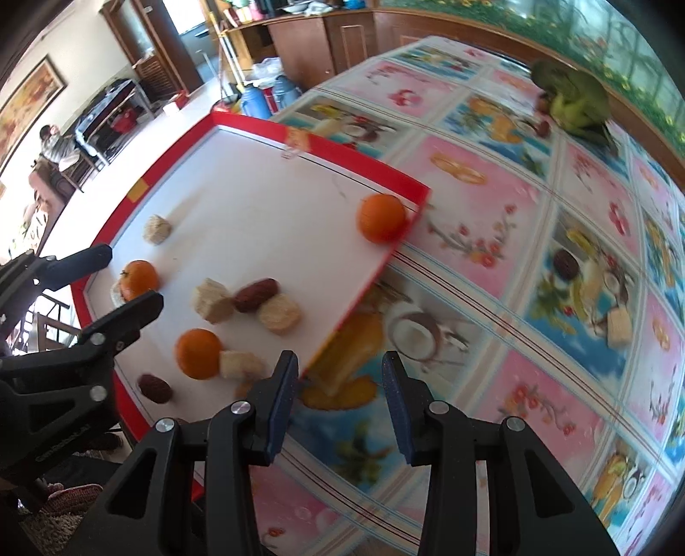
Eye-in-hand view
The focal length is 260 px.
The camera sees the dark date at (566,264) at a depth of 15.3 cm.
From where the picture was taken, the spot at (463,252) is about 17.1 cm away.
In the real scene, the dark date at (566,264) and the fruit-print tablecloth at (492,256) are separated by 7.3 cm, point to point.
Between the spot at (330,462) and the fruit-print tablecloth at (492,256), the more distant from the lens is the fruit-print tablecloth at (492,256).
